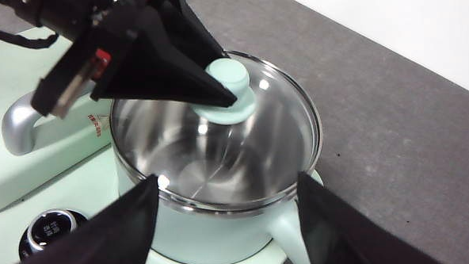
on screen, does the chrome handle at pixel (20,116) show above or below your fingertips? In the shot, the chrome handle at pixel (20,116) is above the fingertips.
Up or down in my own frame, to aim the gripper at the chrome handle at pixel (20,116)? It's down.
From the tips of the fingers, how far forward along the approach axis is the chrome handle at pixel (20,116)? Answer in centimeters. Around 14.4 centimeters forward.
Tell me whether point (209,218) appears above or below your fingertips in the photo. Point (209,218) appears below the fingertips in the photo.
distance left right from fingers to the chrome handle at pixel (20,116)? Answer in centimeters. It's 15.6 centimeters left.
